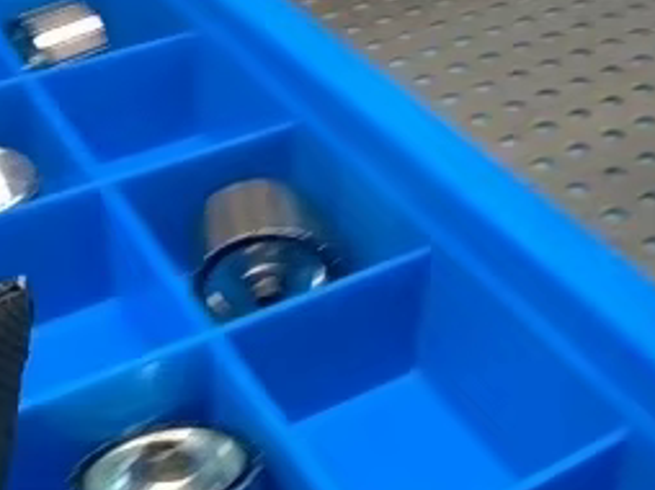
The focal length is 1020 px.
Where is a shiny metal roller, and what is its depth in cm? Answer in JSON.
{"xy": [269, 254], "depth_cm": 22.1}
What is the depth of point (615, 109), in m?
0.331
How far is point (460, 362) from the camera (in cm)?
21.0
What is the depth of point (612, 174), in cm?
30.4
